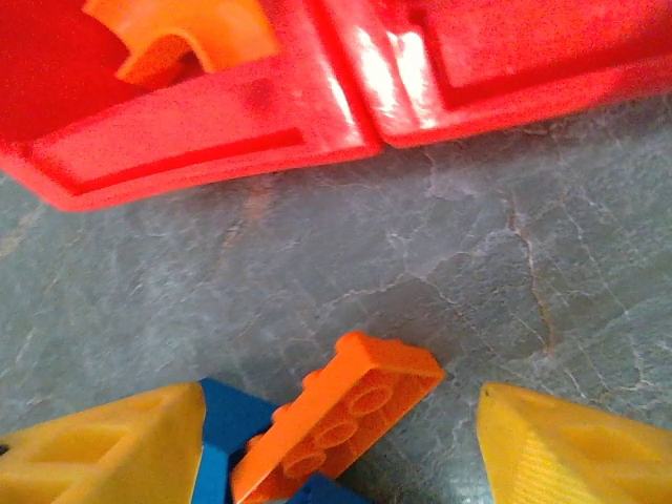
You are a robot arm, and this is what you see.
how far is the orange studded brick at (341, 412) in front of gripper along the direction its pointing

roughly 1 cm

